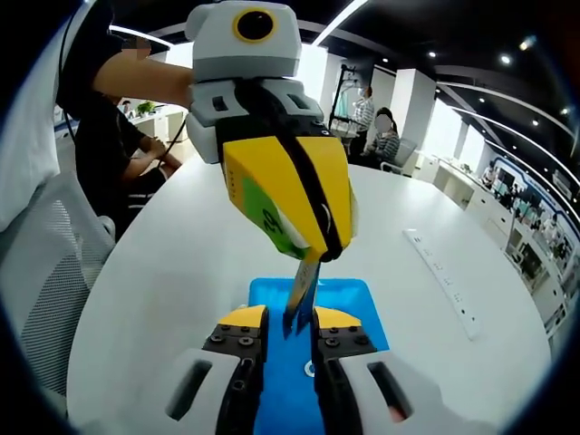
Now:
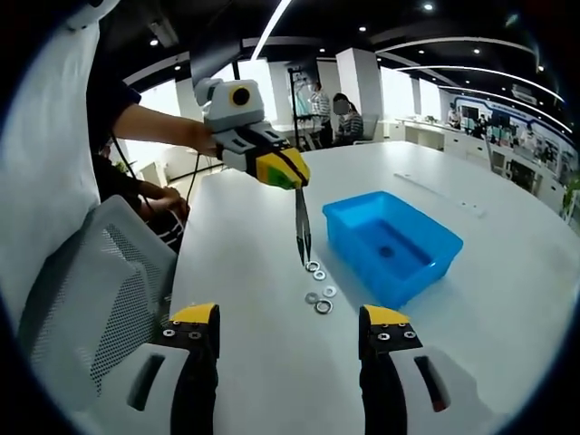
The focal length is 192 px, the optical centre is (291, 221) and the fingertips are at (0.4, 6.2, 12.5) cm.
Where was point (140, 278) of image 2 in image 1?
[74, 261]
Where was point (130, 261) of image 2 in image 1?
[70, 241]
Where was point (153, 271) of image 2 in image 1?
[90, 255]
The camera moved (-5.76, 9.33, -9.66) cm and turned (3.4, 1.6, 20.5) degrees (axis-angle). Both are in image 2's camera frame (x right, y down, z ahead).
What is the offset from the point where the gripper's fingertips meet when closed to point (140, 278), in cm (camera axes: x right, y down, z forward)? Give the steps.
In image 1: (74, 261)
Lens distortion: too large to triangulate
Depth ~ 20.6 cm
Right of the camera ~ -22.0 cm
Down from the camera ~ 8.3 cm
Offset = (right, down, depth) - fingertips = (-22.0, 8.3, 20.6) - (0.4, 6.2, 12.5) = (-22.4, 2.1, 8.1) cm
Between the fingers? no
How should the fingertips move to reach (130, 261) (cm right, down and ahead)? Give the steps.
In image 1: (70, 241)
Lens distortion: too large to triangulate
Depth ~ 20.5 cm
Right of the camera ~ -23.9 cm
Down from the camera ~ 5.9 cm
Offset = (right, down, depth) - fingertips = (-23.9, 5.9, 20.5) - (0.4, 6.2, 12.5) = (-24.3, -0.3, 8.0) cm
Between the fingers? no
